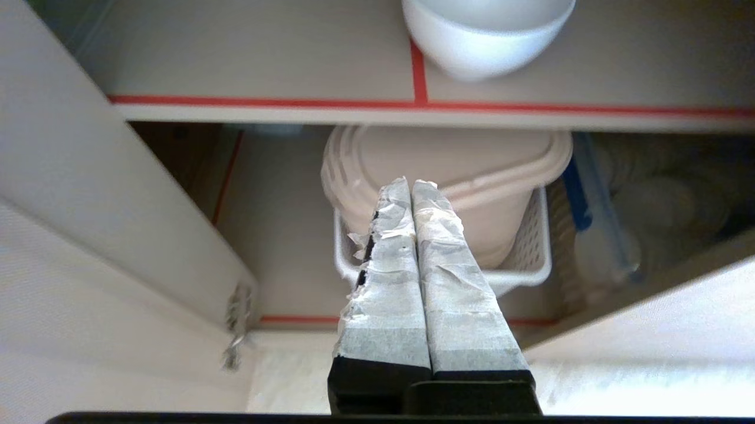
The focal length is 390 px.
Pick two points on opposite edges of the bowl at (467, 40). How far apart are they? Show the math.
Physical size ≈ 9.0 cm
Endpoints: (414, 40), (552, 40)
Size in the image = 552 - 414 = 138 px
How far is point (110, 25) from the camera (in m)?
0.28
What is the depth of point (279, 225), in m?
0.67
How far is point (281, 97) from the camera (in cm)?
26.7
